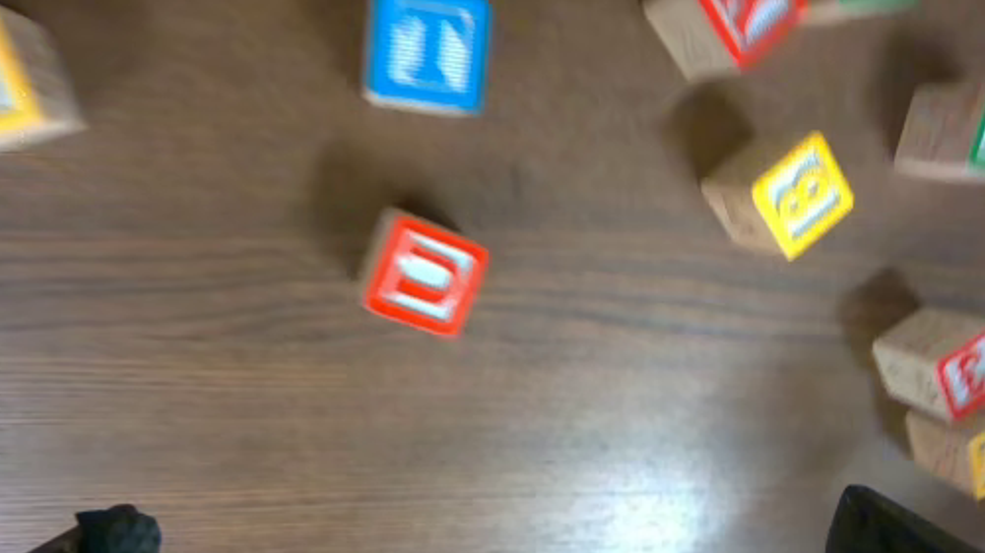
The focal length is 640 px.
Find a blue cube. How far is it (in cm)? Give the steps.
Pixel: (430, 16)
Edge pixels: (367, 39), (488, 52)
Size in the image = sqrt((488 - 367)**2 + (52 - 39)**2) = 122 px
Physical size ~ 3.4 cm
Distance = focal length * physical size / size in the image = 640 * 3.4 / 122 = 17.8 cm
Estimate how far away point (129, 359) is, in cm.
20.9
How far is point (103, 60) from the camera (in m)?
0.19
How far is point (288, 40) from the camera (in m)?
0.20
